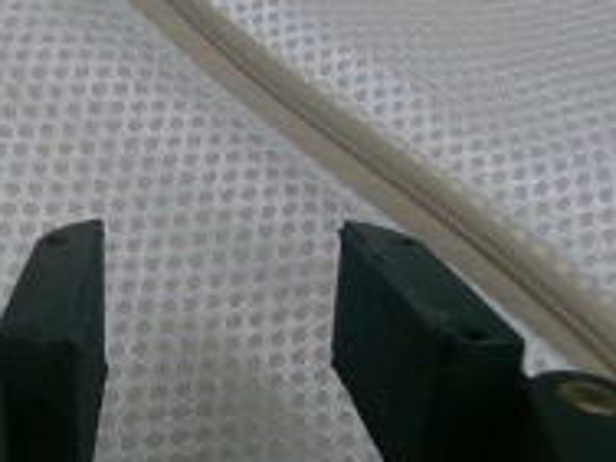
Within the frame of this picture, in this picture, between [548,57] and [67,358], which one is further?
[548,57]

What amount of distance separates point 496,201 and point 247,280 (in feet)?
0.183

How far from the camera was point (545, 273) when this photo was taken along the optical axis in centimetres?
15.9

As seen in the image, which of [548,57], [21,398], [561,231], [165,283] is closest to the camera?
[21,398]

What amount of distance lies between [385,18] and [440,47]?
0.048 feet

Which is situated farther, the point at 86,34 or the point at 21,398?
the point at 86,34

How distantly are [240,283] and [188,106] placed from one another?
40 mm

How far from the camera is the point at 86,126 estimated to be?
142mm

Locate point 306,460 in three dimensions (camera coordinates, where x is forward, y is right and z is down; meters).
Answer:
(0.131, -0.001, 0.041)

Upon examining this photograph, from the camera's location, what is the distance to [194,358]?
13.4cm

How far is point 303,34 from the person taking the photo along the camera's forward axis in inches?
6.46

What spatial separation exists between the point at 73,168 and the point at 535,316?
0.099 meters

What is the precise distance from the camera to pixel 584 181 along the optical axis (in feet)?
0.548

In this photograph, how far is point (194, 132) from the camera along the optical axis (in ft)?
0.483

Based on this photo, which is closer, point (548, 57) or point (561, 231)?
point (561, 231)

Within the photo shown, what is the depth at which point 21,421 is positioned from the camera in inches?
2.65

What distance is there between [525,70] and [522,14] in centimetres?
2.0

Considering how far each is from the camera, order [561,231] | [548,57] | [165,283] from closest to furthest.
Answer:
1. [165,283]
2. [561,231]
3. [548,57]

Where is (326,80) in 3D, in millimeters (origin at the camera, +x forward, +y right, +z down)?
(160, 3, -33)

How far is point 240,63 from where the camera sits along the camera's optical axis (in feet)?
0.520

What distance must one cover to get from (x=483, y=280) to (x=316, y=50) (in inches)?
2.40

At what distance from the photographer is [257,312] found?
13.8 cm

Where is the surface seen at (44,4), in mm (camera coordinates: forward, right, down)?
(149, -58, -50)
